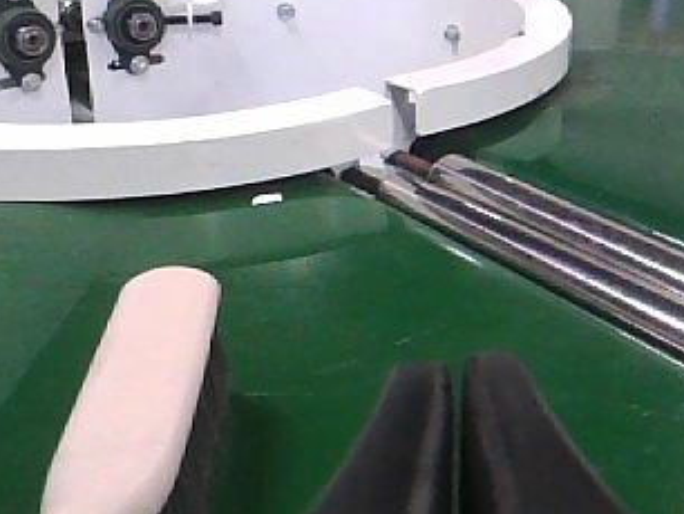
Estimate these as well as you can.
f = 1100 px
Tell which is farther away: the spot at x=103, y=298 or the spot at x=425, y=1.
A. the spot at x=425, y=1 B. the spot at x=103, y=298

A. the spot at x=425, y=1

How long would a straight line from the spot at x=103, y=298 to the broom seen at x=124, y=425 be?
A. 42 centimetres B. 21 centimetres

B. 21 centimetres

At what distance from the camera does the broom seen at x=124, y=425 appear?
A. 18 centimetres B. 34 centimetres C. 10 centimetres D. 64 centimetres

B. 34 centimetres

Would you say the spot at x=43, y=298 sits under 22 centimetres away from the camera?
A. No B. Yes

A. No

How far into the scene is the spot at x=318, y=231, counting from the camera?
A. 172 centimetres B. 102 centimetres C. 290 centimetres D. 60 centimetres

D. 60 centimetres

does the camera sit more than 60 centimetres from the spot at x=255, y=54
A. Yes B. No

A. Yes

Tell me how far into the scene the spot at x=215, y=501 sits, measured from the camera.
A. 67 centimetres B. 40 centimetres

B. 40 centimetres

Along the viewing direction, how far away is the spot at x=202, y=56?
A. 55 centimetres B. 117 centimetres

B. 117 centimetres

